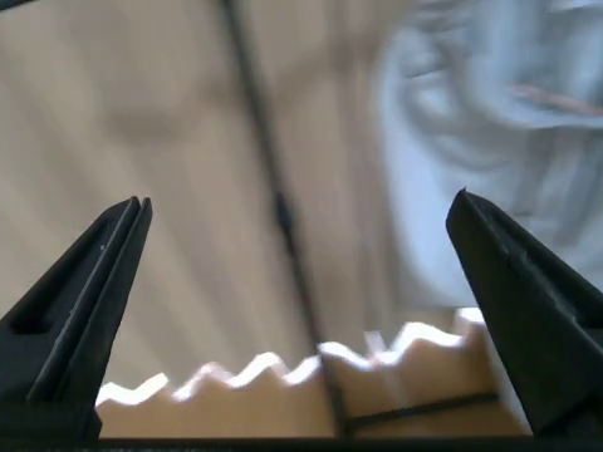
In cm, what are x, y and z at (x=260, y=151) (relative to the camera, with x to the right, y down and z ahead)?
(-8.1, -14.2, 77.8)

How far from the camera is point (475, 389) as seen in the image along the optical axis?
114.6cm

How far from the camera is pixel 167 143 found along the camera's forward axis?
0.753 meters

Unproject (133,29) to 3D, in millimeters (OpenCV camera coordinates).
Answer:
(-264, -308, 617)

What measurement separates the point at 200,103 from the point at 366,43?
11.58 inches

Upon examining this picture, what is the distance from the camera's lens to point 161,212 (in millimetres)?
859

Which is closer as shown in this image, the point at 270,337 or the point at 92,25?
the point at 92,25

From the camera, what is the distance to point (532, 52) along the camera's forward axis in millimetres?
443

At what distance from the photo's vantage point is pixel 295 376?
1260 mm

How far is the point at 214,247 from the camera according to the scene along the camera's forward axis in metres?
0.944

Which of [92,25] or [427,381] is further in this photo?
[427,381]

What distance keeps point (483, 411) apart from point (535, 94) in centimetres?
94.3

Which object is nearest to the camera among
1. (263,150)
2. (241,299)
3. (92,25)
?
(92,25)

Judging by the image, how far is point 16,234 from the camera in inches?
33.74

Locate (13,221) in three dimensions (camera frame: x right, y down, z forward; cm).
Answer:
(-63.0, -0.9, 83.4)

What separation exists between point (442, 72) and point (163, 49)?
42.6 cm

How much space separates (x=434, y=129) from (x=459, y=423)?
869 mm

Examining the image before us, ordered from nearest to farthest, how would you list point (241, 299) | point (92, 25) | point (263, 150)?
point (92, 25)
point (263, 150)
point (241, 299)

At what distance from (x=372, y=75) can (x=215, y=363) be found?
38.94 inches

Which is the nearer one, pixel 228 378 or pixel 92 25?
pixel 92 25

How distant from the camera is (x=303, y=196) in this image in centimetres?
86.6

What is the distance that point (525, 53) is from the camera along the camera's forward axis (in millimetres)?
446

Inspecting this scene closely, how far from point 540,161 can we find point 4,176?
90.6 cm
